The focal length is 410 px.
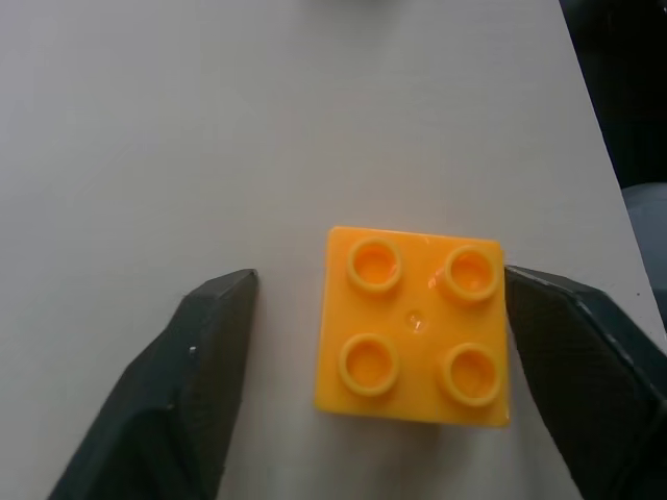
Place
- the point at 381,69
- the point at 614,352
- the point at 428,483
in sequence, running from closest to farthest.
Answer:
the point at 614,352
the point at 428,483
the point at 381,69

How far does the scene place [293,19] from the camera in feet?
0.432

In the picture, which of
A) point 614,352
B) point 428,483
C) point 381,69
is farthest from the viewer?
point 381,69

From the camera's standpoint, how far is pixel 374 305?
0.081m

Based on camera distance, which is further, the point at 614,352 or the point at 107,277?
the point at 107,277

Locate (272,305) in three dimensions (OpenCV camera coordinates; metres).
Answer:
(-0.015, 0.013, 0.103)

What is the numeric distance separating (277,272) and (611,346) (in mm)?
72

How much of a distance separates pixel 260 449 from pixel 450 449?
4.3 cm

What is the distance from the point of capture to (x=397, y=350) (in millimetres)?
78

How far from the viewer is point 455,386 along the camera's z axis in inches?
3.11

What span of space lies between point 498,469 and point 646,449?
4.1 cm

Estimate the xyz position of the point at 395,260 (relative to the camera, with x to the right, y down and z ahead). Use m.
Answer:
(0.012, 0.002, 0.083)

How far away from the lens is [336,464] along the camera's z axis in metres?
0.093

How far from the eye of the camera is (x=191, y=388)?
0.061 metres

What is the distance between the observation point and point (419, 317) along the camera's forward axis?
0.080 m

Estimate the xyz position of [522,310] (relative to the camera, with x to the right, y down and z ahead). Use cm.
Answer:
(4.1, 1.3, 8.8)

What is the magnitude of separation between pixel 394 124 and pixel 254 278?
0.061 m

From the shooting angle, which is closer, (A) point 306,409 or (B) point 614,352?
(B) point 614,352

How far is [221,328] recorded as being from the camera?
0.072 metres

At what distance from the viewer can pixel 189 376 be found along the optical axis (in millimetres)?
61

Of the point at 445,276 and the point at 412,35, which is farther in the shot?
the point at 412,35

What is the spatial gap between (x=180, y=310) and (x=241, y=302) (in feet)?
0.054
